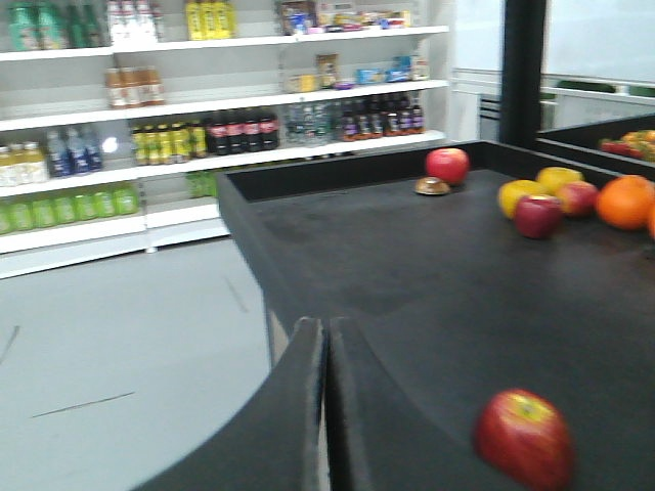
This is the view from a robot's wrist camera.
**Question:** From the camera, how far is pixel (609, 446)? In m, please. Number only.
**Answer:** 0.45

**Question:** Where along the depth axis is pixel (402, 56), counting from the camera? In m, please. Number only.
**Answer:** 3.17

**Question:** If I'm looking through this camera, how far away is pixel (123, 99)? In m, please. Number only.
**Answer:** 2.56

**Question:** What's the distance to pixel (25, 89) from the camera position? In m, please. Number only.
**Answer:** 2.57

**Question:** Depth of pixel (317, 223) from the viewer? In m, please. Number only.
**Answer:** 1.00

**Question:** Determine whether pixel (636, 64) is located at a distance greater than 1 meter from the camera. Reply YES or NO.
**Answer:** YES

